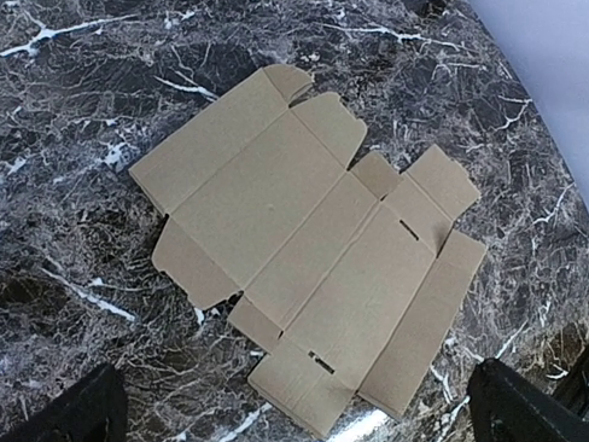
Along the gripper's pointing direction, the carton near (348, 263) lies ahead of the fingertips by 0.260m.
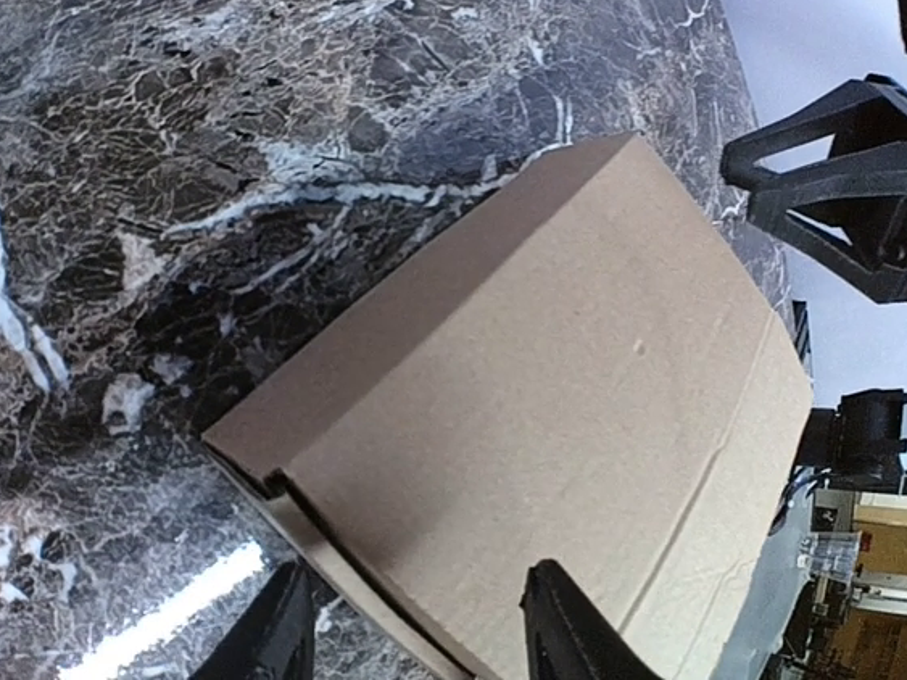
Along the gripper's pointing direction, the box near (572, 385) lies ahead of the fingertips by 0.053m.
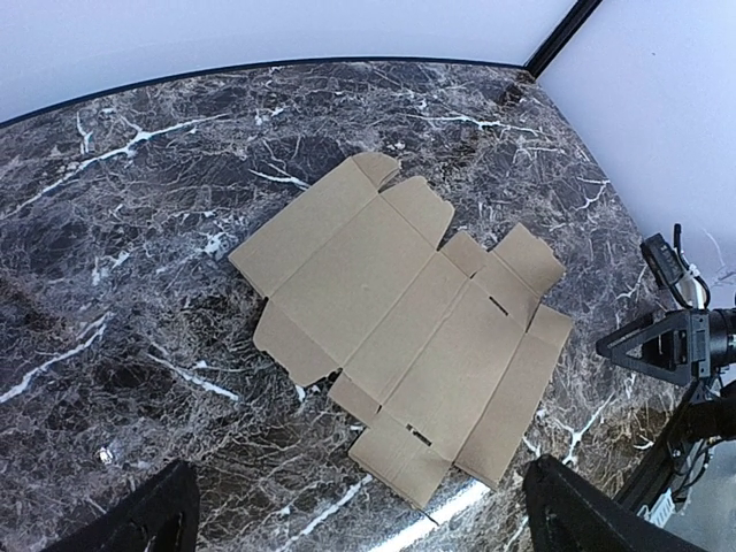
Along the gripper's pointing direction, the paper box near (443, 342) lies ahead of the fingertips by 0.266m.
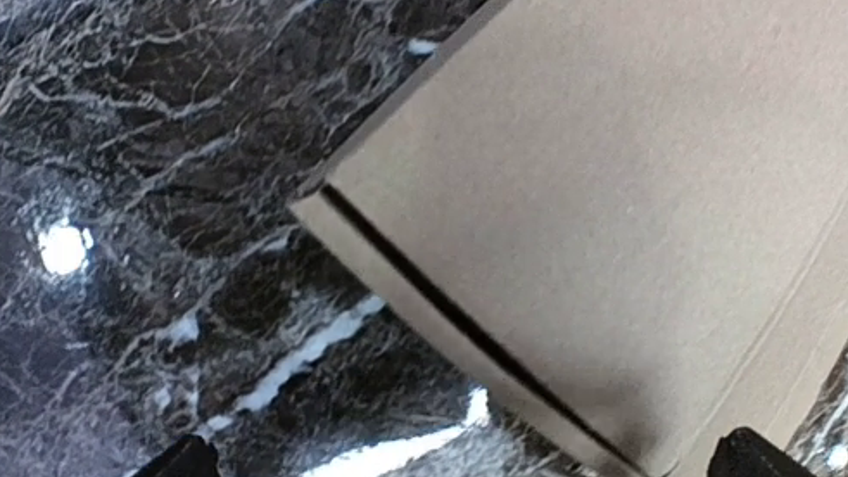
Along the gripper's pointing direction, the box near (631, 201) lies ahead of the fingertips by 0.033m.
